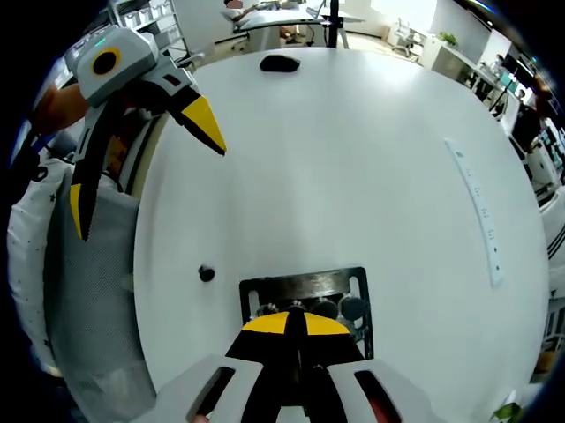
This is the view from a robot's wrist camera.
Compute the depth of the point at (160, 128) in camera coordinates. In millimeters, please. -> 1257 millimeters
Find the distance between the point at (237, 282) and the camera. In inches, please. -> 7.7 inches
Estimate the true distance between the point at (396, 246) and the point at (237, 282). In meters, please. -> 0.190 meters
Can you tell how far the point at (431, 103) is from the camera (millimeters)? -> 293 millimeters
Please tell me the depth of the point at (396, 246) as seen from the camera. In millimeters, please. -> 200 millimeters
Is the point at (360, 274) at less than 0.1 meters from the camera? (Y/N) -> N
